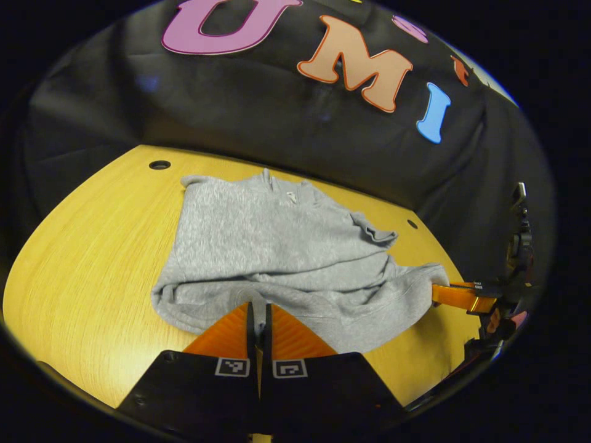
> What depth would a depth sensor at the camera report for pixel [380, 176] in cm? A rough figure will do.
I'd say 59 centimetres.
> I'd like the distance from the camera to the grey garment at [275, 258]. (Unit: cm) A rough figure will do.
Close to 23 centimetres.
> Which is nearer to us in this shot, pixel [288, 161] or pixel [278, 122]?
Should be pixel [278, 122].
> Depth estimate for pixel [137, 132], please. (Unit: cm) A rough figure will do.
35 centimetres or so.
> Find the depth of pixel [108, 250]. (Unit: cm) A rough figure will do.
Maybe 16 centimetres.
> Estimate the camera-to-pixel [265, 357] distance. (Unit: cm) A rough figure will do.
Looks like 7 centimetres.
